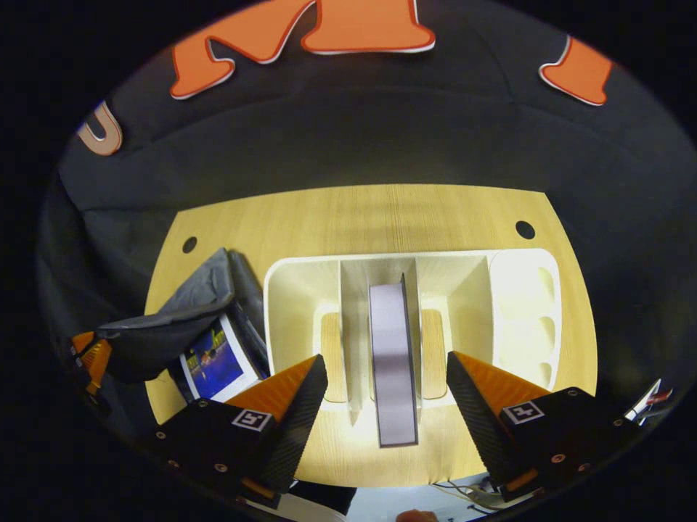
Between pixel (515,339) and pixel (384,381), the more distant from the lens is pixel (515,339).
Comparing pixel (511,342) and pixel (465,383), the more distant object is pixel (511,342).
Of pixel (240,407) and pixel (458,194), the camera is farther from pixel (458,194).
